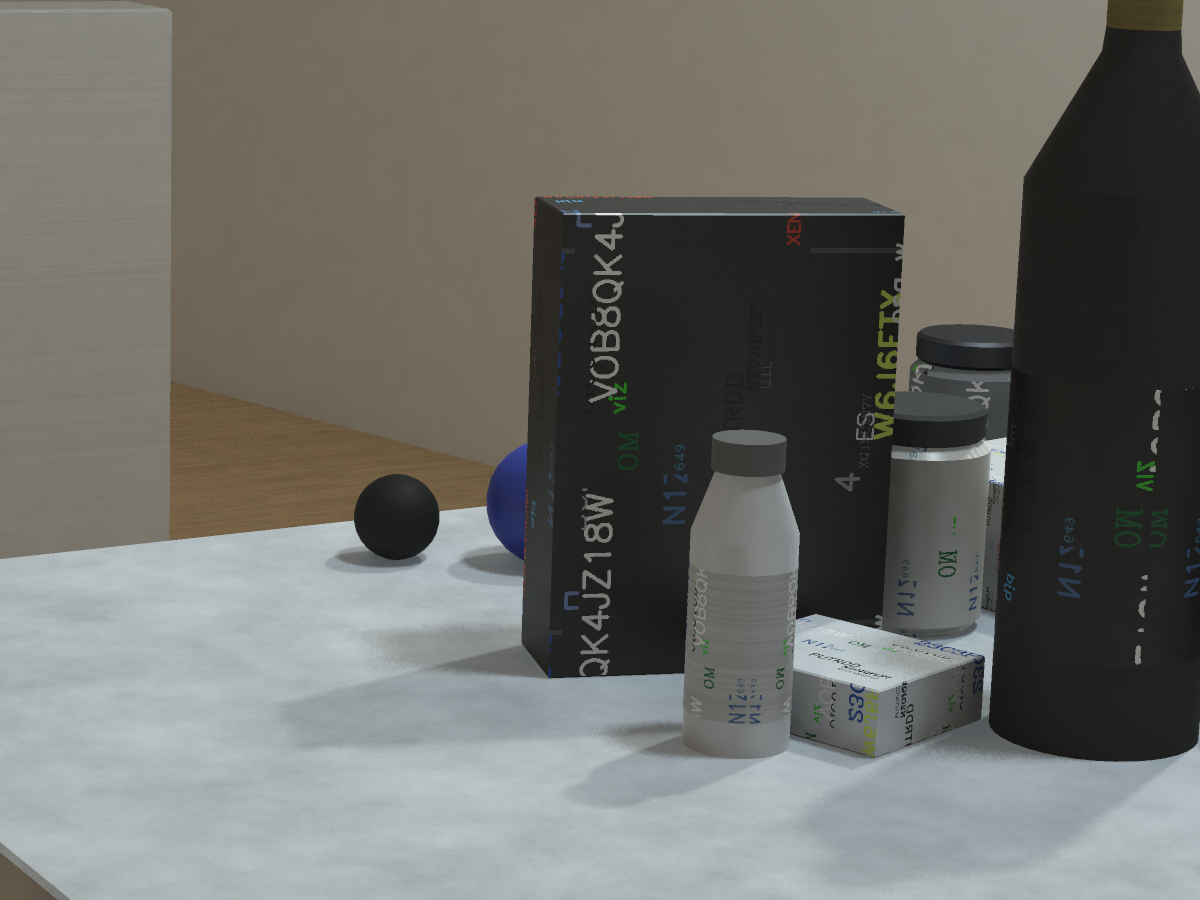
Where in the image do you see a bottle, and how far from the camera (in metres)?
(741, 603), 1.196 metres

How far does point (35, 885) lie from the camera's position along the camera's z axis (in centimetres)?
105.3

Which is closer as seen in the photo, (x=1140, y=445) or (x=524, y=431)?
(x=1140, y=445)

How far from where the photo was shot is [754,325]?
1.299 m

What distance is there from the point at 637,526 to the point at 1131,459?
22.7cm

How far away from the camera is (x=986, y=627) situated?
4.658ft

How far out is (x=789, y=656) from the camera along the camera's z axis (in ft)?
3.978

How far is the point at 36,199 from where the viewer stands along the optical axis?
3560mm

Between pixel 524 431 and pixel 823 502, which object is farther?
pixel 524 431

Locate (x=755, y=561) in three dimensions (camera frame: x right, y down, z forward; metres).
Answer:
(0.062, 0.044, 1.192)

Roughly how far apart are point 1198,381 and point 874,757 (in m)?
0.200

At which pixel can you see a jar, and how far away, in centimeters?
(936, 515), 138.0 centimeters

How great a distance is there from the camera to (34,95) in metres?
3.533

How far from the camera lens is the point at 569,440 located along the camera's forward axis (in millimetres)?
1290

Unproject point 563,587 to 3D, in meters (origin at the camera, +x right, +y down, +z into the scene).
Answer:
(-0.016, 0.060, 1.304)

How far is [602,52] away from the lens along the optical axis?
4960mm

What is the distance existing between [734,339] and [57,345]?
2422 millimetres

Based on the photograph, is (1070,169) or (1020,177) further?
(1020,177)

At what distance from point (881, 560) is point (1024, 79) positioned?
3.104 metres
